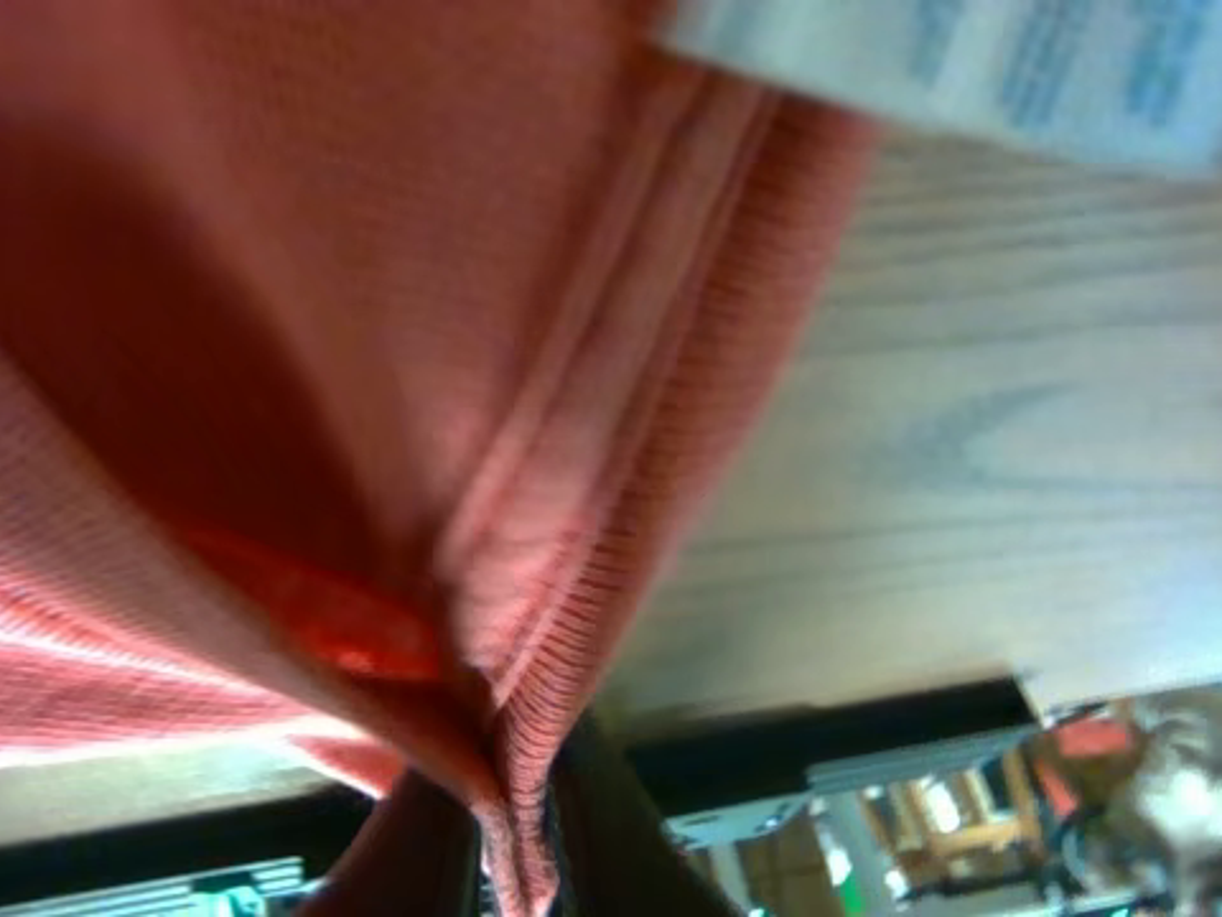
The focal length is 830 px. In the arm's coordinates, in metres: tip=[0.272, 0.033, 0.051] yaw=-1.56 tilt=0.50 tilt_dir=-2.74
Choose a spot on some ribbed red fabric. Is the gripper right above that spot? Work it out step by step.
Ribbed red fabric: pixel (210, 383)
Going straight down, the gripper lands at: (437, 412)
Gap right in the image ~ -0.032 m
Gap up in the image ~ 0.010 m
Image right, in the arm's axes = (cos(yaw), sin(yaw)) = (cos(-1.56), sin(-1.56)) = (0.011, -1.000)
Image up, in the arm's axes = (-sin(yaw), cos(yaw)) = (1.000, 0.011)
Move = gap right * image right + gap up * image up = -0.032 * (0.011, -1.000) + 0.010 * (1.000, 0.011) = (0.010, 0.032) m
Goal = tip + move = (0.272, 0.033) + (0.010, 0.032) = (0.282, 0.065) m
Length of the move = sqrt(0.010**2 + 0.032**2) = 0.034 m
Lined up (within 0.02 m)? 0.034 >= 0.02, so no
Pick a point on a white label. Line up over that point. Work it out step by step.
White label: pixel (973, 62)
Going straight down, the gripper lands at: (437, 412)
Gap right in the image ~ 0.074 m
Gap up in the image ~ 0.046 m
Image right, in the arm's axes = (cos(yaw), sin(yaw)) = (cos(-1.56), sin(-1.56)) = (0.011, -1.000)
Image up, in the arm's axes = (-sin(yaw), cos(yaw)) = (1.000, 0.011)
Move = gap right * image right + gap up * image up = 0.074 * (0.011, -1.000) + 0.046 * (1.000, 0.011) = (0.047, -0.073) m
Goal = tip + move = (0.272, 0.033) + (0.047, -0.073) = (0.319, -0.040) m
Length of the move = sqrt(0.047**2 + (-0.073)**2) = 0.087 m
Lined up already (within 0.02 m)? 0.087 >= 0.02, so no
